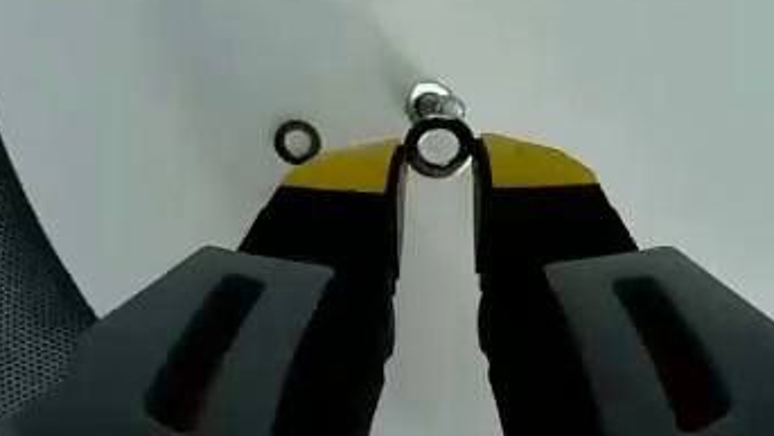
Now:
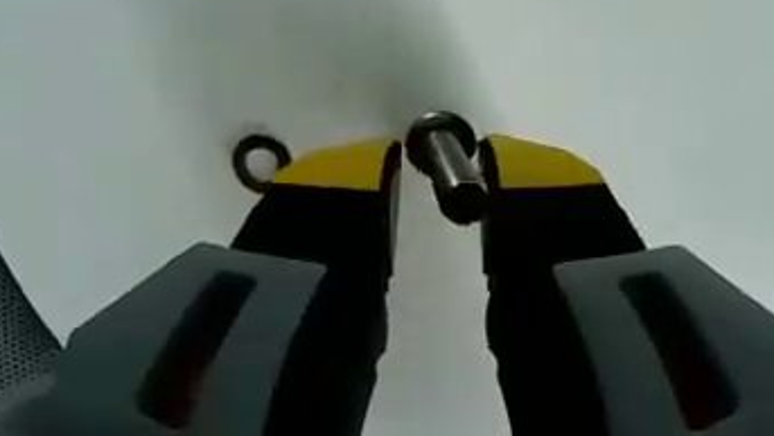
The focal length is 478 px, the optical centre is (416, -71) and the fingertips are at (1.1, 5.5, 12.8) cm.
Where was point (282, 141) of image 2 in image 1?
[314, 126]
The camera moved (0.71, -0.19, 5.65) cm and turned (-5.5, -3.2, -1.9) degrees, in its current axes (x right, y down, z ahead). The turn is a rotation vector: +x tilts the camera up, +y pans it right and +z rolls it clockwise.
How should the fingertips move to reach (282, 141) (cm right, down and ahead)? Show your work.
Match in image 1: (314, 126)
Lens distortion: significant, but it mostly cancels in the depth
Without the rotation = (314, 126) rotated by (5.5, 3.2, 1.9) degrees = (339, 70)
Shift in y = 70 - 141 = -71 px
Pixels from centre = 70 - (-71) = 141 px
Depth = (focal length × move down - pixels from centre × move ahead) / shift = (478 × (-0.19) - 141 × 5.65) / (-71) = (-90.82 - 796.65) / (-71) = -887.47 / (-71) = 12.5 cm
Right of the camera ≈ -3.9 cm
Down from the camera ≈ 6.2 cm
Offset = (right, down, depth) - fingertips = (-3.9, 6.2, 12.5) - (1.1, 5.5, 12.8) = (-5.0, 0.7, -0.3) cm
Would the fingertips close on that exact spot? no
